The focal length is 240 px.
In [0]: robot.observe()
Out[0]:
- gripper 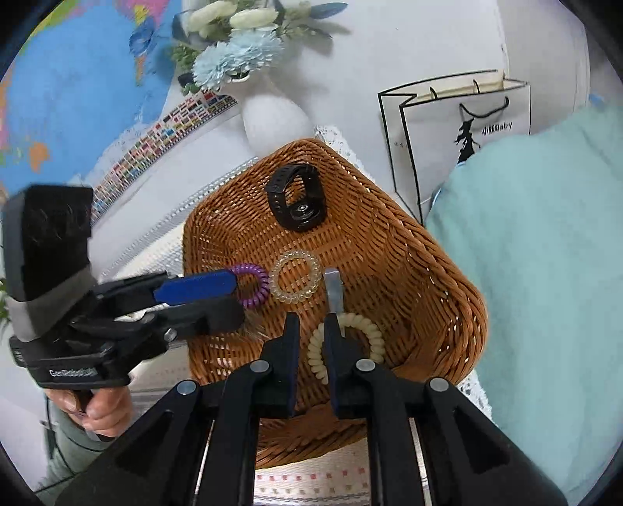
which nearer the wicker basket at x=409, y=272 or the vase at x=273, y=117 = wicker basket
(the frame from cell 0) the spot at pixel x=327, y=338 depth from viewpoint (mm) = 101
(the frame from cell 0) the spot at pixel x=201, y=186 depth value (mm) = 432
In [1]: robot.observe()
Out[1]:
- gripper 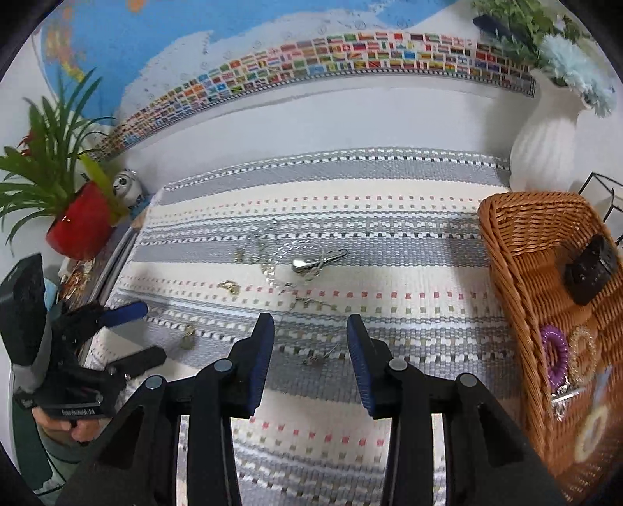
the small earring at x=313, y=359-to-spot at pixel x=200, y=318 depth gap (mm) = 48
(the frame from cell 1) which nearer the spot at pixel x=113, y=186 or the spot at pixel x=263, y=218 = spot at pixel x=263, y=218
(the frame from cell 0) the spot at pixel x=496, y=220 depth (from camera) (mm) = 153
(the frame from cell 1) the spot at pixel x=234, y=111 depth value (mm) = 289
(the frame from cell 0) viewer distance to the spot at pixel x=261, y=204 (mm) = 299
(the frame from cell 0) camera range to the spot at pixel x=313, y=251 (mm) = 233
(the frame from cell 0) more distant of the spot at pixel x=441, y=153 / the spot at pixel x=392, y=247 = spot at pixel x=441, y=153
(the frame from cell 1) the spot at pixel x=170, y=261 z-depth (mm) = 298
